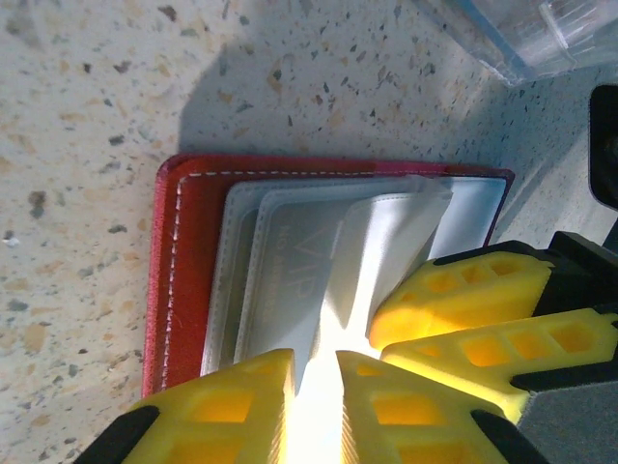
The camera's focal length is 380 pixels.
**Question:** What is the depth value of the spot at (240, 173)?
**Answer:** 7.3 centimeters from the camera.

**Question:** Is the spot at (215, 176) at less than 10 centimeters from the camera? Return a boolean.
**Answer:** true

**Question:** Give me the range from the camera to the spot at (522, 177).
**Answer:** I'd say 19.5 centimeters.

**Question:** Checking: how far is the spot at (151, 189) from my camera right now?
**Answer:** That's 6.8 centimeters.

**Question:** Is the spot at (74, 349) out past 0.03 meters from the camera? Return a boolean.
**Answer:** true

